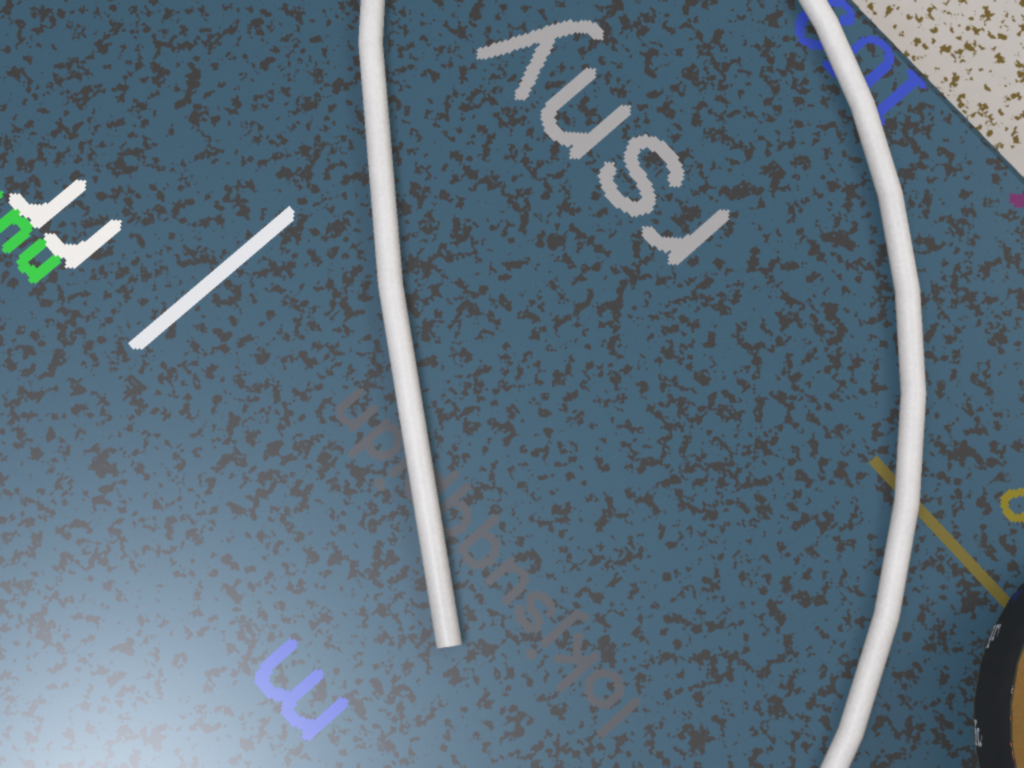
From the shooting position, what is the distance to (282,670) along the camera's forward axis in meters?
0.354

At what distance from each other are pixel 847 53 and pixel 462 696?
15.6cm

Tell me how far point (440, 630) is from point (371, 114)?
10.8cm

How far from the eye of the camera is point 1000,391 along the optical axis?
36.4 cm

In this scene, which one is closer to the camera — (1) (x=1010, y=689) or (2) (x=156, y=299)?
(1) (x=1010, y=689)

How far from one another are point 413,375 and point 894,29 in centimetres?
105.2

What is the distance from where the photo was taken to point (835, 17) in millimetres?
372

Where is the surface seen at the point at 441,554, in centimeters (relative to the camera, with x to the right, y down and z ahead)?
(-1.4, 3.4, 35.3)

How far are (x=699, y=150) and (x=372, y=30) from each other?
0.241ft

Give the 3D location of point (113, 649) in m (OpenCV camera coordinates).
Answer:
(-0.080, 0.053, 0.355)

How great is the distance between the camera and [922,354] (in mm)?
361

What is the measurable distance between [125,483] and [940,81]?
107.2 centimetres

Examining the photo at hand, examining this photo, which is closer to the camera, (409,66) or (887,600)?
(887,600)

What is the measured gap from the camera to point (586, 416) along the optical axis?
363mm

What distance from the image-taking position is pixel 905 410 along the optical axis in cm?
35.9

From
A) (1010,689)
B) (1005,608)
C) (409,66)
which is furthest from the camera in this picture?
(409,66)

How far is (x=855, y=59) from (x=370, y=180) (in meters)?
0.105

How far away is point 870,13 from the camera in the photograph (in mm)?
1332

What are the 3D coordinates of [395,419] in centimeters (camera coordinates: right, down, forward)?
(-2.4, 0.7, 36.3)

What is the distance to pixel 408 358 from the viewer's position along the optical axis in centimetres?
36.0

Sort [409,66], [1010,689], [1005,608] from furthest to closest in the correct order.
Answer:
[409,66] > [1005,608] > [1010,689]

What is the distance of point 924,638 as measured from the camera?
1.167 feet
